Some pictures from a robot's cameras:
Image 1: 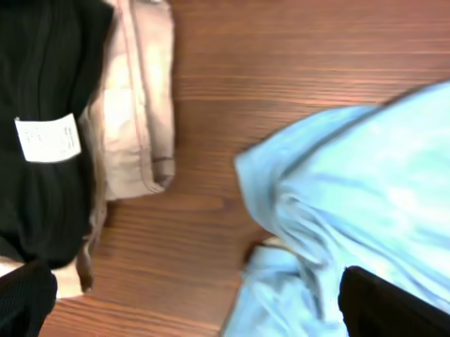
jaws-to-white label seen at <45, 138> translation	8.5 centimeters to the left, 1.2 centimeters up and 9.1 centimeters forward
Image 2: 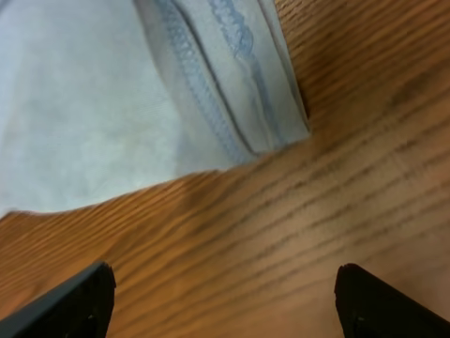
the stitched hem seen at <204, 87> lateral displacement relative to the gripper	0.8 centimeters to the left
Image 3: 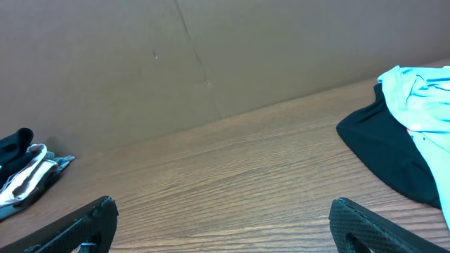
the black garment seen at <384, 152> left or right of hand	right
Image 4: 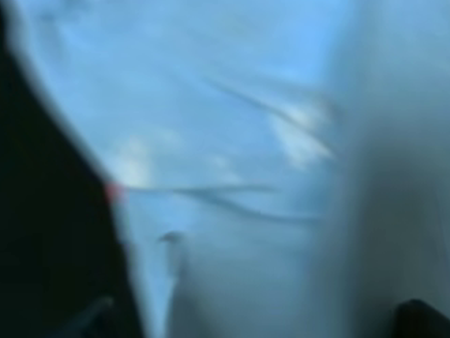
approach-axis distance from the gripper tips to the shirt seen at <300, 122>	4.7 centimeters
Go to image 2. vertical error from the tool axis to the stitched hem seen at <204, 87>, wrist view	5.0 centimeters up
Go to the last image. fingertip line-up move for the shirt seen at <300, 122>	1.2 centimeters to the right and 2.9 centimeters up
